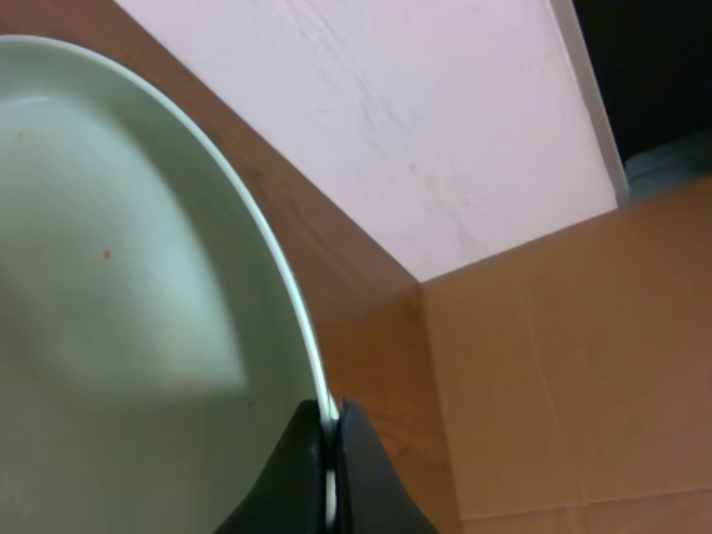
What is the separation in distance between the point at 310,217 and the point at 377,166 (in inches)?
4.67

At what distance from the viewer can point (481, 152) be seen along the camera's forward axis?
2.219 feet

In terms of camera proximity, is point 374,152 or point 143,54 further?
point 374,152

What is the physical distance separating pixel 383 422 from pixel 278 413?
0.532 m

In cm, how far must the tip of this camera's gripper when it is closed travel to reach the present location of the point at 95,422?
7.5

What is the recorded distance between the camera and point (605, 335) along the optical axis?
708 millimetres

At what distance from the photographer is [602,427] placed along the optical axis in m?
0.659

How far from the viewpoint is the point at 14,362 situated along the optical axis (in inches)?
5.27

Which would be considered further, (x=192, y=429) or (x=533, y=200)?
(x=533, y=200)

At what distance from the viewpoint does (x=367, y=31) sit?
51.3cm

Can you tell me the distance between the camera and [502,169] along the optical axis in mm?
707

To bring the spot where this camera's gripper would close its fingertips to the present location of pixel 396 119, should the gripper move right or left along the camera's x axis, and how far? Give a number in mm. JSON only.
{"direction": "right", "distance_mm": 57}

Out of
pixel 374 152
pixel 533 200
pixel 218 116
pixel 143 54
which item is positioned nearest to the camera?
pixel 143 54

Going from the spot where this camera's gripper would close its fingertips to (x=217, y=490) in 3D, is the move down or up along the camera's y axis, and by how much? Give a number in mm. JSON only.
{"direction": "down", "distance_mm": 22}

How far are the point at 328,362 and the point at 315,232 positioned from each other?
7.42 inches

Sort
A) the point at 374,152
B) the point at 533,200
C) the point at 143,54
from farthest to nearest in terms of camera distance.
the point at 533,200 → the point at 374,152 → the point at 143,54

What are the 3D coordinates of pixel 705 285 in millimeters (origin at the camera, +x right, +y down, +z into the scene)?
(463, 25, 667)

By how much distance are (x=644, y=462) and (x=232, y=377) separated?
2.187 ft

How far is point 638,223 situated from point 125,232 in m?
0.802

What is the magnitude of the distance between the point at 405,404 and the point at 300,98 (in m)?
0.439

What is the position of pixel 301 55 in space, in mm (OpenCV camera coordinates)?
(-61, -235, 530)

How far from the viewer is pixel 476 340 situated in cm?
81.3

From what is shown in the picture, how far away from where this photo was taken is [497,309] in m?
0.820

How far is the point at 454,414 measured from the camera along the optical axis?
772mm

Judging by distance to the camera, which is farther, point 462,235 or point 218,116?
point 462,235

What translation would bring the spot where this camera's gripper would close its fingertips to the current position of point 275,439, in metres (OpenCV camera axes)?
(-0.013, 0.007, 0.020)

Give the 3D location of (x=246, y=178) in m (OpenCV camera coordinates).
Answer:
(-0.129, -0.104, 0.559)
